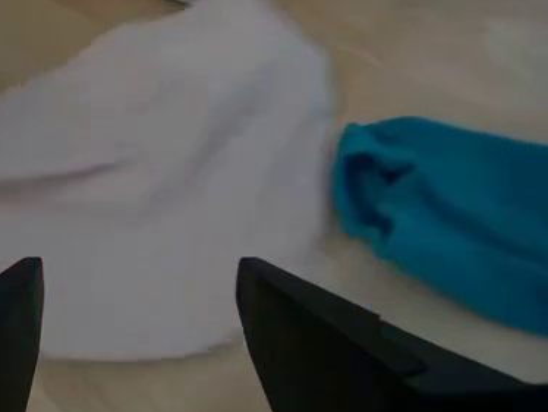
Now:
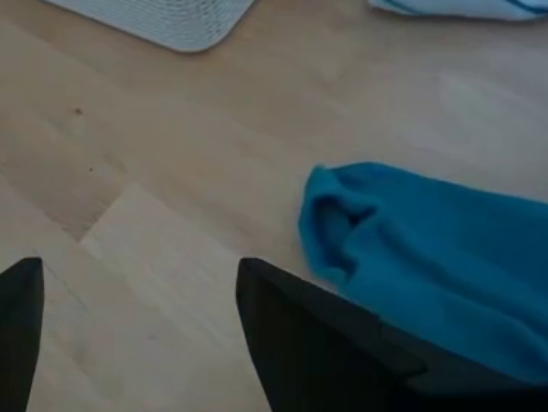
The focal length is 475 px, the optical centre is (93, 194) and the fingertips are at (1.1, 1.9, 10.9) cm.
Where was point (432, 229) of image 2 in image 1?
[474, 184]
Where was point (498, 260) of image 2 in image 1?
[544, 214]
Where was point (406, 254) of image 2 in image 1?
[445, 211]
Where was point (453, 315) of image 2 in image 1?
[492, 271]
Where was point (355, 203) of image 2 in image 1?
[391, 160]
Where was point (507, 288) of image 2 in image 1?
out of view
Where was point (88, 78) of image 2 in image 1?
[107, 40]
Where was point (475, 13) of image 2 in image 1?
out of view
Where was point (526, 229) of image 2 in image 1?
out of view
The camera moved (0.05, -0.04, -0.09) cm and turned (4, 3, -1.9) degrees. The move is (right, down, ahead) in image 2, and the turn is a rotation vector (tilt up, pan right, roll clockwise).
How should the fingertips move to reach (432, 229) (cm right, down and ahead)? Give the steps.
In image 1: (474, 184)
Lens distortion: small
With the camera's turn undone = (474, 184) rotated by (-4, -3, 1.9) degrees = (435, 229)
Shift in x = 435 - 432 = 3 px, too small to triangulate
Depth: about 18.9 cm
Right of the camera: about 13.7 cm
Down from the camera: about 1.4 cm
Offset = (right, down, depth) - fingertips = (13.7, 1.4, 18.9) - (1.1, 1.9, 10.9) = (12.6, -0.5, 8.0) cm
Would closing now pinch that exact spot? no
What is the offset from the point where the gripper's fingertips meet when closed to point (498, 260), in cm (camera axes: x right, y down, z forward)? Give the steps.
In image 1: (544, 214)
Lens distortion: small
With the camera's turn undone = (544, 214) rotated by (-4, -3, 1.9) degrees = (500, 260)
Shift in x = 500 - 498 = 2 px, too small to triangulate
Depth: about 17.7 cm
Right of the camera: about 15.3 cm
Down from the camera: about 2.5 cm
Offset = (right, down, depth) - fingertips = (15.3, 2.5, 17.7) - (1.1, 1.9, 10.9) = (14.2, 0.6, 6.8) cm
Would closing now pinch that exact spot? no
